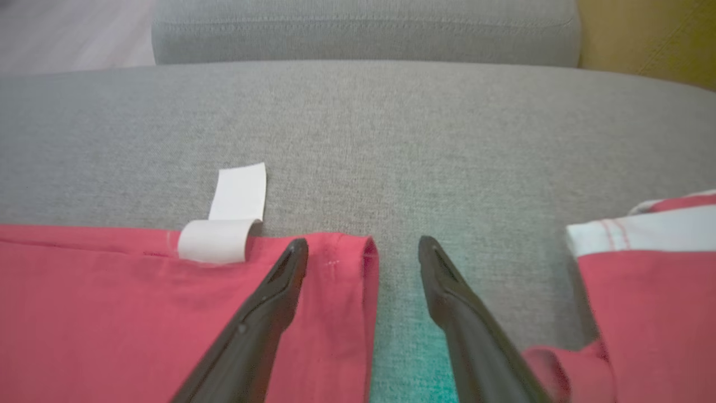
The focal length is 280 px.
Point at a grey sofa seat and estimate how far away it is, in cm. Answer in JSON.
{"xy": [485, 31], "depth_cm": 29.0}
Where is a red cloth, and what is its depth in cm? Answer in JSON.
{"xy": [118, 311], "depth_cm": 10.3}
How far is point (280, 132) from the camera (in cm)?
16.1
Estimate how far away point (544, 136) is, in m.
0.159
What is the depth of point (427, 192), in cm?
13.6
